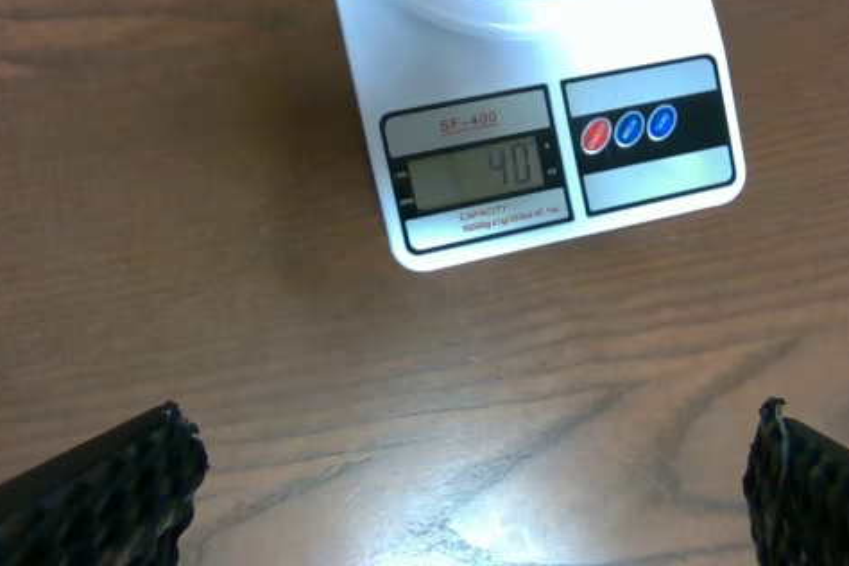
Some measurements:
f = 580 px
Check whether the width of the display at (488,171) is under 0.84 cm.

no

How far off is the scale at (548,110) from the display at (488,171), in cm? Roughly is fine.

3 cm

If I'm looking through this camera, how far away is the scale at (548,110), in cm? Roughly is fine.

23 cm

